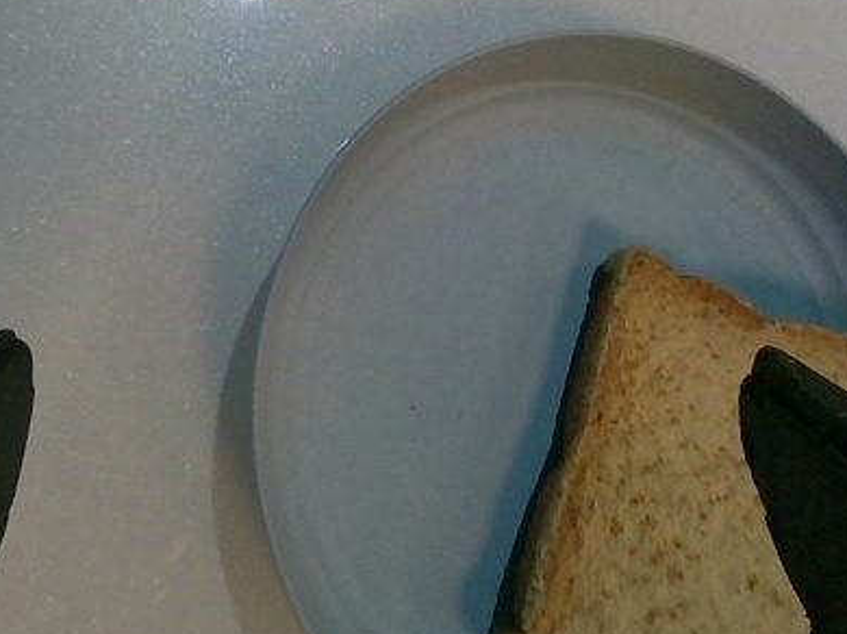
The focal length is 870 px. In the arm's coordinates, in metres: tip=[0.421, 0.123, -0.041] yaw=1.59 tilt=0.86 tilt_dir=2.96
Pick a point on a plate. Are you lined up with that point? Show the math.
Plate: at (450, 235)
Where the gripper would land, going straight down: (211, 419)
Gap right in the image ≈ 0.059 m
Gap up in the image ≈ 0.050 m
Image right, in the arm's axes = (cos(yaw), sin(yaw)) = (cos(1.59), sin(1.59)) = (-0.019, 1.000)
Image up, in the arm's axes = (-sin(yaw), cos(yaw)) = (-1.000, -0.019)
Move = gap right × image right + gap up × image up = 0.059 × (-0.019, 1.000) + 0.050 × (-1.000, -0.019) = (-0.051, 0.058) m
Goal = tip + move = (0.421, 0.123) + (-0.051, 0.058) = (0.370, 0.181) m
Distance to move = √((-0.051)² + 0.058²) = 0.077 m
Lined up (within 0.02 m)? 0.077 ≥ 0.02, so no
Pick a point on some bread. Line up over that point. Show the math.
Bread: at (648, 587)
Where the gripper would land, going straight down: (211, 419)
Gap right in the image ≈ 0.099 m
Gap up in the image ≈ -0.036 m
Image right, in the arm's axes = (cos(yaw), sin(yaw)) = (cos(1.59), sin(1.59)) = (-0.019, 1.000)
Image up, in the arm's axes = (-sin(yaw), cos(yaw)) = (-1.000, -0.019)
Move = gap right × image right + gap up × image up = 0.099 × (-0.019, 1.000) + (-0.036) × (-1.000, -0.019) = (0.034, 0.100) m
Goal = tip + move = (0.421, 0.123) + (0.034, 0.100) = (0.455, 0.223) m
Distance to move = √(0.034² + 0.100²) = 0.106 m
Already lined up (within 0.02 m)? 0.106 ≥ 0.02, so no
